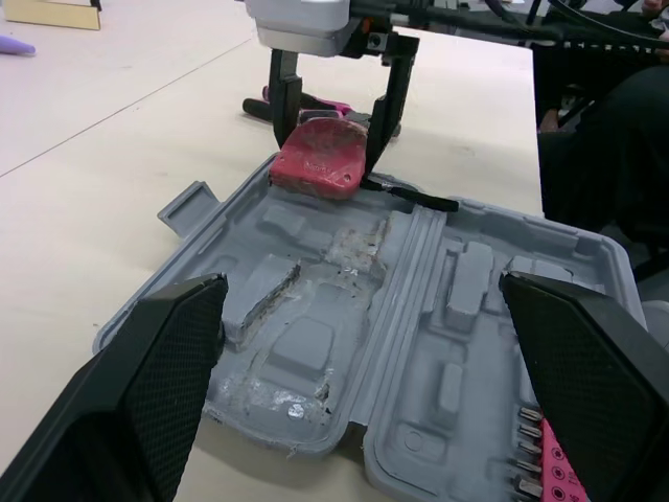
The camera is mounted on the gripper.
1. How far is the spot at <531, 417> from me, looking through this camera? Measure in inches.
About 7.0 inches from the camera.
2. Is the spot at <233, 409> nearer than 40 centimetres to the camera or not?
yes
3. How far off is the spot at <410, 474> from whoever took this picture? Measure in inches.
It's 6.2 inches away.
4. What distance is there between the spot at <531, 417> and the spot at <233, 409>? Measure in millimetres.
It comes to 131 millimetres.
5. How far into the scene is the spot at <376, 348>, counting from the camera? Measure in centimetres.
I'd estimate 19.9 centimetres.
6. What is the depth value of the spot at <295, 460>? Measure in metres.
Close to 0.173 metres.
